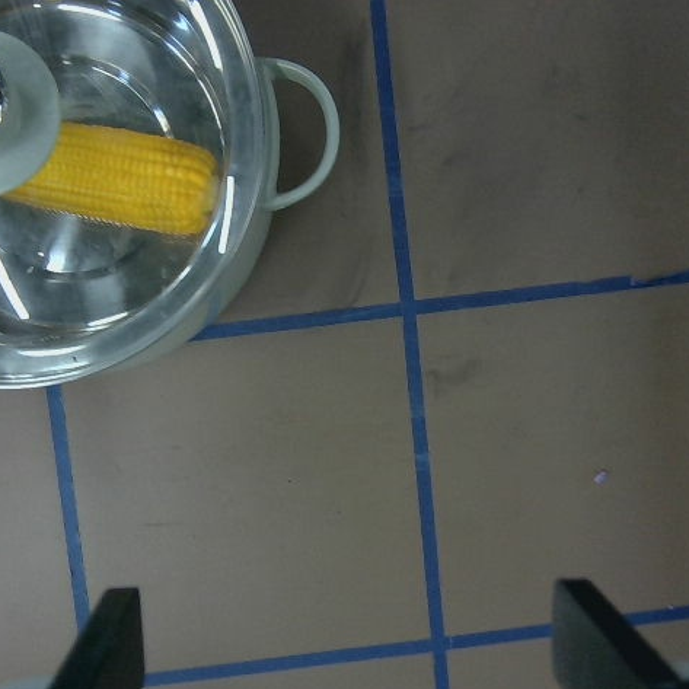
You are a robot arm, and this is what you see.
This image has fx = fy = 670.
my fingertips and the corn @ (105, 174), less than 20 inches apart?
Answer:
Yep.
